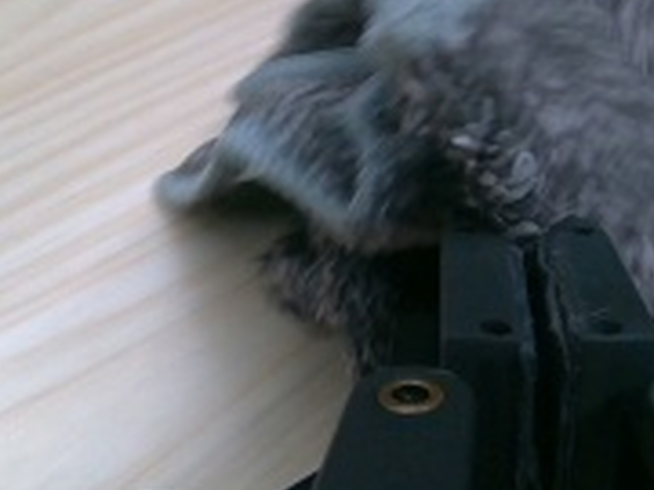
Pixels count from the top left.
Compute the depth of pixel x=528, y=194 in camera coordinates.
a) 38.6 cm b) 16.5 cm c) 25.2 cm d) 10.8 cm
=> d
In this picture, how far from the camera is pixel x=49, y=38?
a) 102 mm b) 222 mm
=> b
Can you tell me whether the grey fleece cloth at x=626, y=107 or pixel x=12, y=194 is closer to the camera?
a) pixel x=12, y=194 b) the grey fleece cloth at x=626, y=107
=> b
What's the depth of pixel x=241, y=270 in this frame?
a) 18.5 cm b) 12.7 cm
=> a
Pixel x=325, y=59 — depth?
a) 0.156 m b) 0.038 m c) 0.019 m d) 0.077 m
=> a
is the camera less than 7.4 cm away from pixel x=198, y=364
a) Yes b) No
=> b
